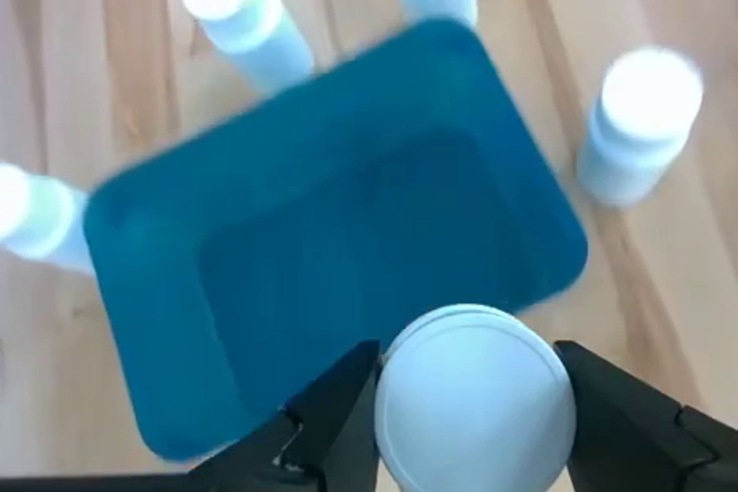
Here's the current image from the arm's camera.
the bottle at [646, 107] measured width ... 4 cm
